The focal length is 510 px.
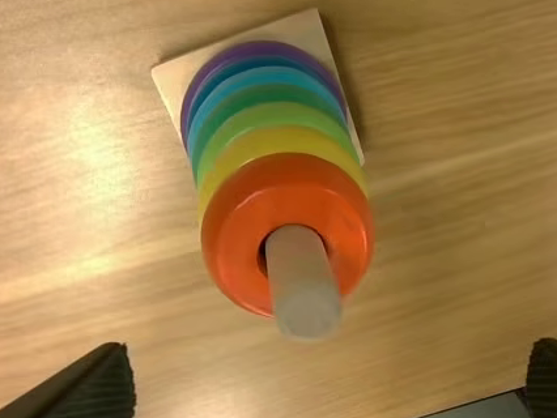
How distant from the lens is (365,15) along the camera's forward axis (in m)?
0.256

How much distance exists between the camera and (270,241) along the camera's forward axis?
0.144 m

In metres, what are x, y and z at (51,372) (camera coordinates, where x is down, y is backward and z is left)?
(0.100, -0.328, 0.138)

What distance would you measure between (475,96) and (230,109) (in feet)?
0.532

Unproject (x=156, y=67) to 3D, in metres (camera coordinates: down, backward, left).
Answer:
(-0.067, -0.244, 0.057)

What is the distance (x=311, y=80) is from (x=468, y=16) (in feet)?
0.366

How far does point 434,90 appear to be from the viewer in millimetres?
274

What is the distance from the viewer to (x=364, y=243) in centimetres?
15.4

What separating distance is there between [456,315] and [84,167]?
0.247 meters

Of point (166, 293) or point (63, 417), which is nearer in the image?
point (63, 417)

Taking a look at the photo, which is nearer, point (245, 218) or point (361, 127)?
point (245, 218)

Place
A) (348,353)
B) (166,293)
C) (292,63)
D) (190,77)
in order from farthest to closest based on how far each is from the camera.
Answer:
(348,353), (166,293), (190,77), (292,63)

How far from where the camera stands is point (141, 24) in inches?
9.89

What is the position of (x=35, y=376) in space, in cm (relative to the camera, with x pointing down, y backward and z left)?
(10.3, -32.9, 14.7)

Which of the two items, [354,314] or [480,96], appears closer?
[480,96]

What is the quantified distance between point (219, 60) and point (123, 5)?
0.206ft

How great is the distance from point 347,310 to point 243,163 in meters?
0.198

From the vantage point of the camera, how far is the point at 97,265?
30.2cm

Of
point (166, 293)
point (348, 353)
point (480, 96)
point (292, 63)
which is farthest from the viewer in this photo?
point (348, 353)

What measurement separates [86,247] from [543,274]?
286 millimetres

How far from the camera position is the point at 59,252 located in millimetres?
297

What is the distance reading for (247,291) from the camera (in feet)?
0.502

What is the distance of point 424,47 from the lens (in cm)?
26.4
